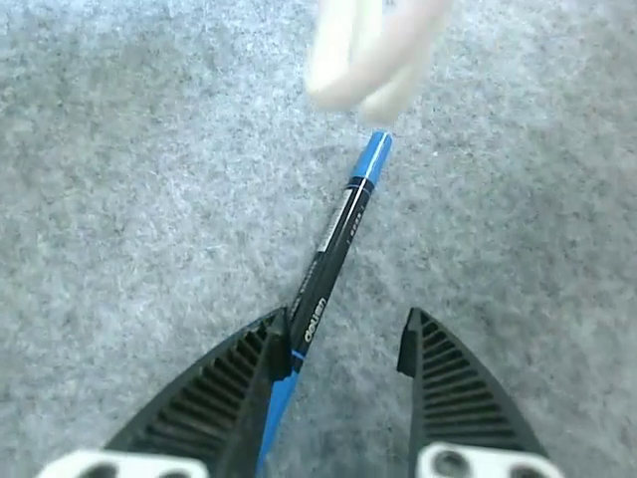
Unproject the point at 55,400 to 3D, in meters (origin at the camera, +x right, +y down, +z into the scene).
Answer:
(-0.093, 0.055, 0.153)

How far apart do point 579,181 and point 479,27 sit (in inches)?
4.38

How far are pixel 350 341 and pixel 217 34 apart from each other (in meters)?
0.175

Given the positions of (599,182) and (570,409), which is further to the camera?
(599,182)

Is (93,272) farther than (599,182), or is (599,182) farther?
(599,182)

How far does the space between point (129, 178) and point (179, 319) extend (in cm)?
6.7

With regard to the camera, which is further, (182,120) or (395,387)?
(182,120)

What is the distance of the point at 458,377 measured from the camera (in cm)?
10.0

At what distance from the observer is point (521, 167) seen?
22.1 cm

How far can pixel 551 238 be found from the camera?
0.672 ft

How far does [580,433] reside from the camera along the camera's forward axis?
0.551 ft

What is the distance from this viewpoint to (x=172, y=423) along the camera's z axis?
0.086 meters

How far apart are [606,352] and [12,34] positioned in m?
0.312

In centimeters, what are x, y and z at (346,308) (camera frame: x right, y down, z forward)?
(0.7, 2.7, 17.8)

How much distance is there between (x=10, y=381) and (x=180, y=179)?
97mm

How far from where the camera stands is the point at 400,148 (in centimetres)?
21.7

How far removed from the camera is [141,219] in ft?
0.607

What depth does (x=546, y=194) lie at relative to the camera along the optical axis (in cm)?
21.6

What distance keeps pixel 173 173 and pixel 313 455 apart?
127 millimetres

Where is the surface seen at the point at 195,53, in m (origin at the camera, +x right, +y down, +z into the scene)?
(-0.068, -0.095, 0.230)

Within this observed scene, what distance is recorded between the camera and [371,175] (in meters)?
0.194
